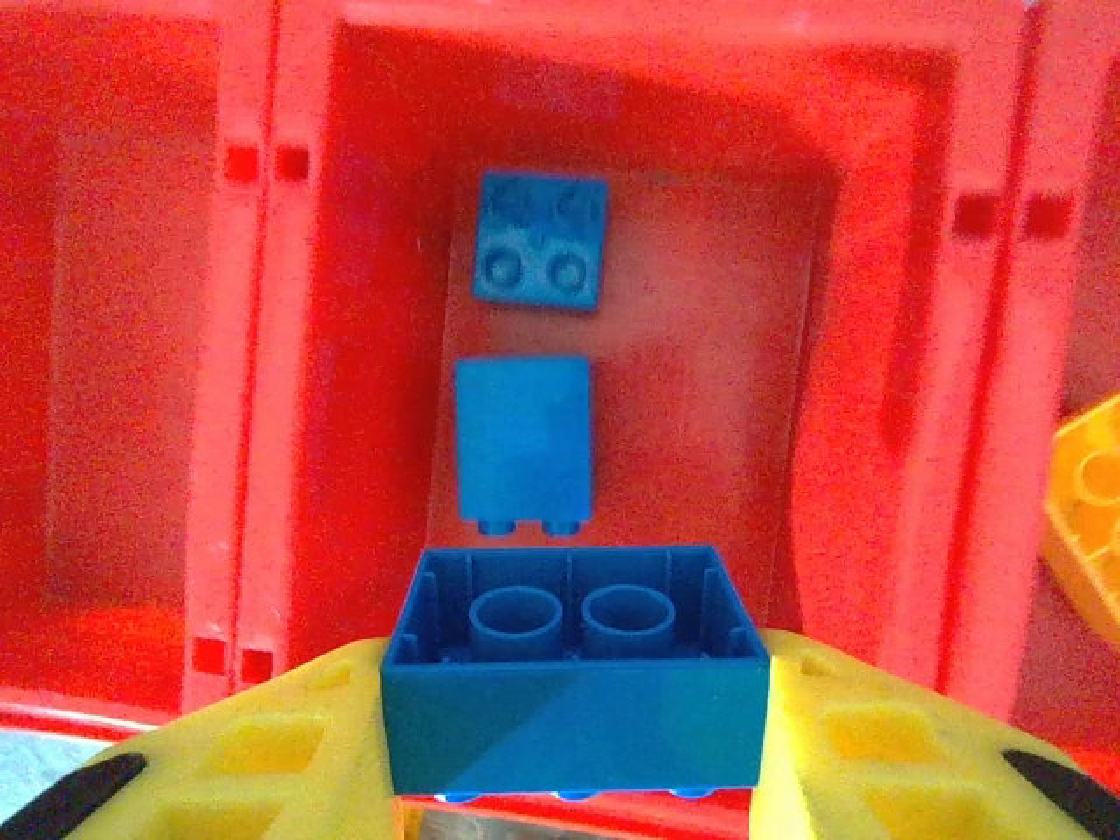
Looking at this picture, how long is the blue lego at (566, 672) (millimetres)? 44 mm
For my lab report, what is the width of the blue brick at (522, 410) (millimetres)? 31 mm
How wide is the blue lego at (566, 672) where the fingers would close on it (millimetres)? 31 mm
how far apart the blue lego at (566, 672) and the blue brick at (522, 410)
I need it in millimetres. 89 mm
